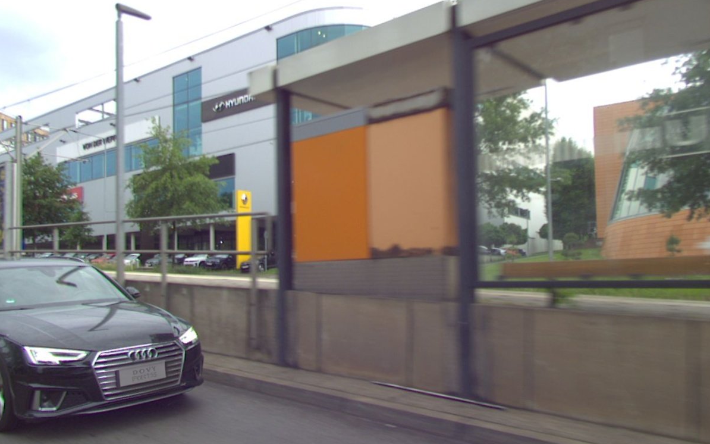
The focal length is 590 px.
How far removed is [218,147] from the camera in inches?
2237

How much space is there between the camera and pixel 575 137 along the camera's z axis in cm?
468

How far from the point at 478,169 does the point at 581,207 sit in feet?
3.14

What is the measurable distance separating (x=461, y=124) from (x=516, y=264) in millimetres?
1304

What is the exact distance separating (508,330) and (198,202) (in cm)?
4083

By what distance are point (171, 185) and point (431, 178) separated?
39.1 metres

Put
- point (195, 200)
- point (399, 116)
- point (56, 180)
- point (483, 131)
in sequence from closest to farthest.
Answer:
point (483, 131) → point (399, 116) → point (195, 200) → point (56, 180)

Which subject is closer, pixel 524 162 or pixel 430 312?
pixel 524 162

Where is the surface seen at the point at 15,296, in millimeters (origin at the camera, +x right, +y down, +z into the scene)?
(-4255, 899, 7318)

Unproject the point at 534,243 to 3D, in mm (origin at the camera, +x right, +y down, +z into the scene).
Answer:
(1469, 173, 4887)

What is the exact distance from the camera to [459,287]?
5.53 meters

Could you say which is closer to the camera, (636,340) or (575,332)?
(636,340)

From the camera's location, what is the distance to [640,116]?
14.6 feet

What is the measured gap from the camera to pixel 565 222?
476 cm

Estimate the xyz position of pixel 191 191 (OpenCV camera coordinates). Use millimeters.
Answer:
(-11460, -2072, 41327)

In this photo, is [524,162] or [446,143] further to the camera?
[446,143]

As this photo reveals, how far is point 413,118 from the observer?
575 centimetres

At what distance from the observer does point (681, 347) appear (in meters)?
4.15

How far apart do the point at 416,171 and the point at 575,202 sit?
1.56 m

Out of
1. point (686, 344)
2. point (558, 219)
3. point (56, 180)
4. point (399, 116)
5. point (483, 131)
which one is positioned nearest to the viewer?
point (686, 344)

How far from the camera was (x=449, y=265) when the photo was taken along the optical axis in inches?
212

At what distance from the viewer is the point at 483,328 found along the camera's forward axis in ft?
16.7

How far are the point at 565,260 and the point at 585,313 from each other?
1.49 ft
